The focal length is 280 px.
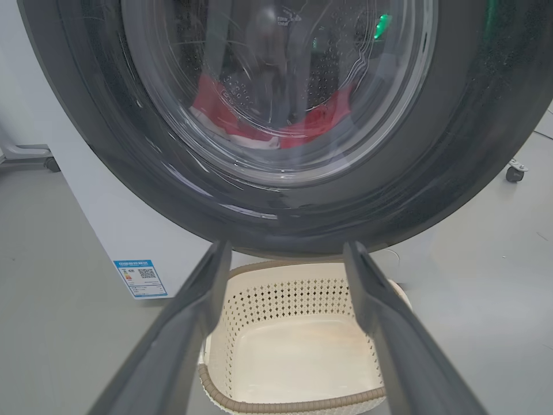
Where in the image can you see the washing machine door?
(470, 144)

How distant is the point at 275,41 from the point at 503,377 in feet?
2.140

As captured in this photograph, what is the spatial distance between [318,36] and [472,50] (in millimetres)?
163

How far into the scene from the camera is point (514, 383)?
442mm

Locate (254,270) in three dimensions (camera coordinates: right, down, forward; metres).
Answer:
(-0.034, 0.099, 0.442)

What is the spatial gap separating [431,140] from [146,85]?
31.8 cm

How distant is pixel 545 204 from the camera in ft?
2.694

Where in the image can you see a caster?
(513, 172)

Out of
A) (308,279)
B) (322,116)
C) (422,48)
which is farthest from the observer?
(308,279)

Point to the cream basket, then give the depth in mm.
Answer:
[281, 293], 472 mm

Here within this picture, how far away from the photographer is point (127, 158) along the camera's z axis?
0.310 m

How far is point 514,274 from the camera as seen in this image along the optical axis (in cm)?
64.0

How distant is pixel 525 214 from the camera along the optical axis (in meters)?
0.791

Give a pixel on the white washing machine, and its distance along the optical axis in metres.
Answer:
(96, 190), 0.353 metres

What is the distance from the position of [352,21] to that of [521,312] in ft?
2.220

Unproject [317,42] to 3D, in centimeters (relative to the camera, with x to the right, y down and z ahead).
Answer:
(4.9, -19.5, 33.6)

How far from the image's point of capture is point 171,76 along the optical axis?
332 mm

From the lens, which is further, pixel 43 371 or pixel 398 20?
pixel 43 371

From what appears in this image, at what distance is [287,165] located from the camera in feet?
1.238

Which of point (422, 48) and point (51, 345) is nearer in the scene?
point (422, 48)

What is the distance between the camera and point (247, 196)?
1.151 ft
